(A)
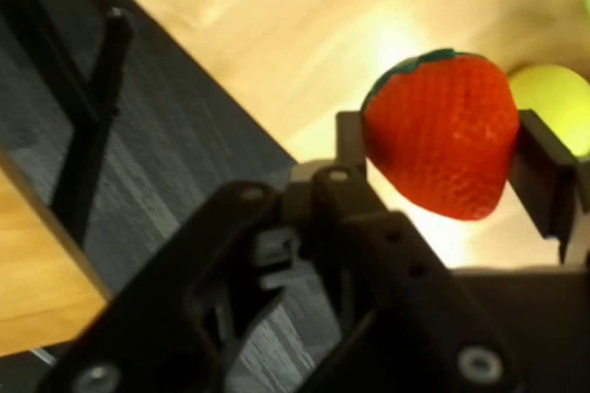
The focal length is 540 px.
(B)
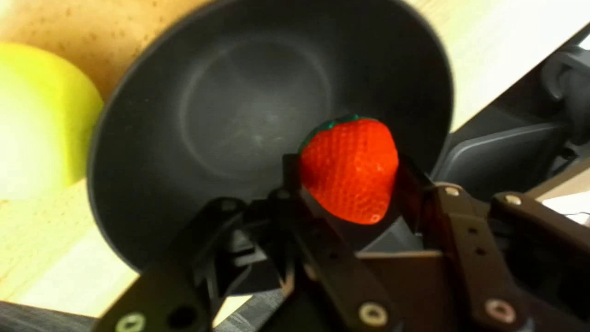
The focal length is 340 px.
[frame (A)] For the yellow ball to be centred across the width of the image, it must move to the left.
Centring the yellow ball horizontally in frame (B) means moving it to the right.
